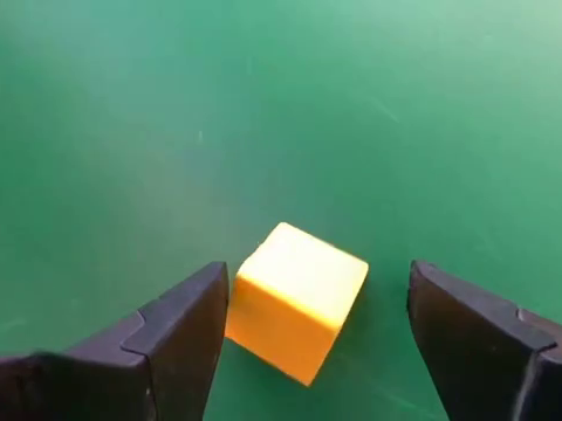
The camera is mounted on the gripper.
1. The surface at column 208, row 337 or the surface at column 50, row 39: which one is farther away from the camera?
surface at column 50, row 39
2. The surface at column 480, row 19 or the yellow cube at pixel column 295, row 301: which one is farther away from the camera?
surface at column 480, row 19
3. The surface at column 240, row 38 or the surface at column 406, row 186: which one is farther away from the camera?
surface at column 240, row 38
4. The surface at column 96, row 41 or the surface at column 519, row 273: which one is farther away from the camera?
surface at column 96, row 41
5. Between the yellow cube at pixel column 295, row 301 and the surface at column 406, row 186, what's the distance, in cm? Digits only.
5.5
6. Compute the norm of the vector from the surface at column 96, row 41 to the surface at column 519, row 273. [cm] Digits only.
17.3
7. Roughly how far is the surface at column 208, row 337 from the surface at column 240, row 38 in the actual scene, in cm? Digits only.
11.0
